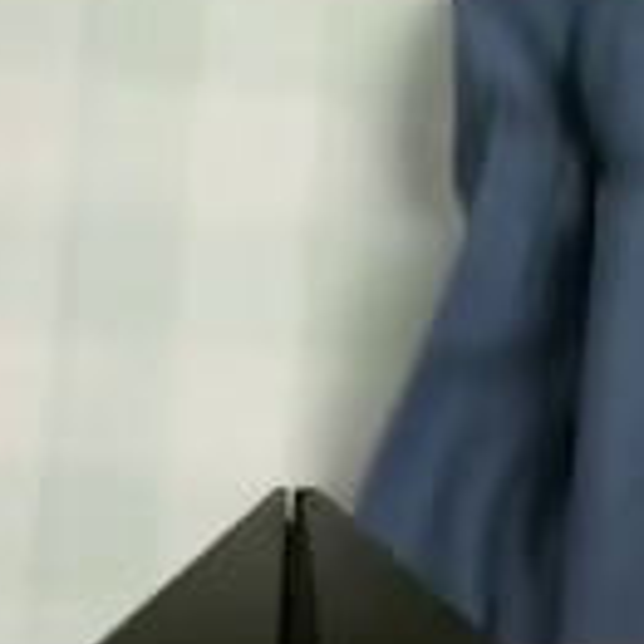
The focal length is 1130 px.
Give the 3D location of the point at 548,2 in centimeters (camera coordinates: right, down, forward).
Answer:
(7.0, -9.9, 35.0)

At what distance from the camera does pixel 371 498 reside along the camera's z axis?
1.152ft

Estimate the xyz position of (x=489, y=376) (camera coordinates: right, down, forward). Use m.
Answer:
(0.052, 0.017, 0.355)

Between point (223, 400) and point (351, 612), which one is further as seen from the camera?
point (223, 400)

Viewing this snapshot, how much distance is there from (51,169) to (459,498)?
0.168 meters

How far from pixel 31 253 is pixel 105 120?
5.0 cm

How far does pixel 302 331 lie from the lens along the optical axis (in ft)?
1.206

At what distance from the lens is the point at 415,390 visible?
1.160 ft

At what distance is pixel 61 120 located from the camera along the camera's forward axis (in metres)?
0.366

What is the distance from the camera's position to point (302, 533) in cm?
17.2

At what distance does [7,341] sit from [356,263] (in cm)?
11.6

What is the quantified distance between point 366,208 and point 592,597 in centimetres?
13.9

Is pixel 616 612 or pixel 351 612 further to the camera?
pixel 616 612

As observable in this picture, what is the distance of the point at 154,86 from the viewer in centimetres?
36.9

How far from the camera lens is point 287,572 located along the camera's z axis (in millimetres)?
166

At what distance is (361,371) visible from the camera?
368 mm

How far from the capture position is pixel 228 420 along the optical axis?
1.195 feet

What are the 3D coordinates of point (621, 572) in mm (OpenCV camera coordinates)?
(87, 73, 332)

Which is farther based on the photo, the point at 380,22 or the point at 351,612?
the point at 380,22

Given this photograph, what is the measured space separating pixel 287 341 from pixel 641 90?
13.3 cm

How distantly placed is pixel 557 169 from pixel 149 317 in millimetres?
137
